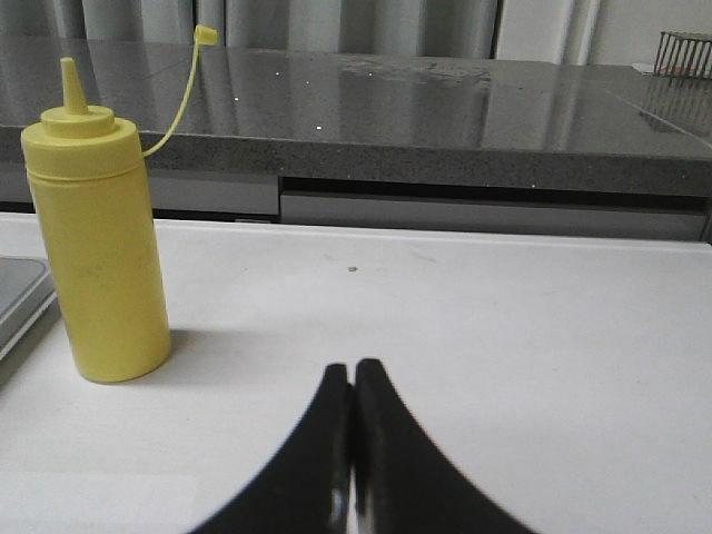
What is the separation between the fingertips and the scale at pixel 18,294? ~14.1 inches
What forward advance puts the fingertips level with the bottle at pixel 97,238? ~7.6 inches
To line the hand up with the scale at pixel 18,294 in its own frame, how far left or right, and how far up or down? left: 9.4 inches and down: 3.6 inches
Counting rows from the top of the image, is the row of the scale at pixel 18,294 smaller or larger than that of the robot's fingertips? smaller
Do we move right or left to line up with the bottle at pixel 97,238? left
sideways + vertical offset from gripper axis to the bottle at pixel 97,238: left: 5.8 inches and down: 1.2 inches
